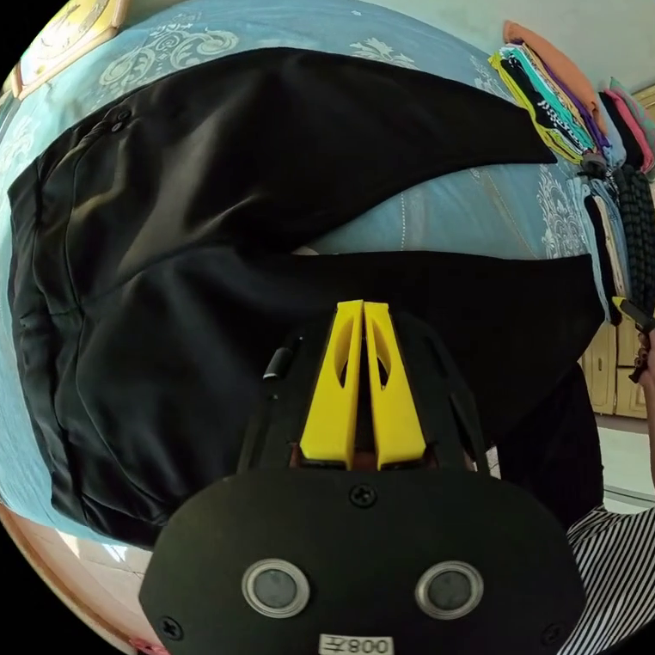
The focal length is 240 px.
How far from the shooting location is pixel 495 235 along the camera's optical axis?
30.2 cm

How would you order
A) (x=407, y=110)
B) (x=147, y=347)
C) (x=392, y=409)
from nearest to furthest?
1. (x=392, y=409)
2. (x=147, y=347)
3. (x=407, y=110)

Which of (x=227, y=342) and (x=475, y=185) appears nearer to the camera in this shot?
(x=227, y=342)

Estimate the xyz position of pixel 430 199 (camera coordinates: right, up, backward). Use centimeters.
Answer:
(13.2, 16.9, -27.4)

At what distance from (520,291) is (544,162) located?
18.48 inches

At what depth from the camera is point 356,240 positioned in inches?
9.92

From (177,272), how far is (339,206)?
0.168m

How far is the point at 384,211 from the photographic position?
259 millimetres

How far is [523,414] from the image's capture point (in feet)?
0.948

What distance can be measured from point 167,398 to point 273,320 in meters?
0.119

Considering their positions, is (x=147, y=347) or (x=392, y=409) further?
(x=147, y=347)

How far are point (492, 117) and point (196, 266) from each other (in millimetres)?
612

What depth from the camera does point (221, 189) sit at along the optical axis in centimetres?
18.9

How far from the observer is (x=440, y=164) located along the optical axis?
27.2 cm

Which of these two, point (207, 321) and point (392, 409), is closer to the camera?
point (392, 409)

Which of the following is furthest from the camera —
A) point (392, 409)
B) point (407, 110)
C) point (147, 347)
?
point (407, 110)

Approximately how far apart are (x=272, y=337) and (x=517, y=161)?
57.7 centimetres

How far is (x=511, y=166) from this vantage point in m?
0.330

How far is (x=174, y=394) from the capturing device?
18.5 centimetres

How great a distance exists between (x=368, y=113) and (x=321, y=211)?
0.595ft

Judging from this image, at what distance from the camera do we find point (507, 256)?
30.8cm

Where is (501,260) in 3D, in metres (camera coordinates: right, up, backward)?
(0.256, 0.098, -0.290)

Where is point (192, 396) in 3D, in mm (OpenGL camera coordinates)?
(-117, -60, -190)
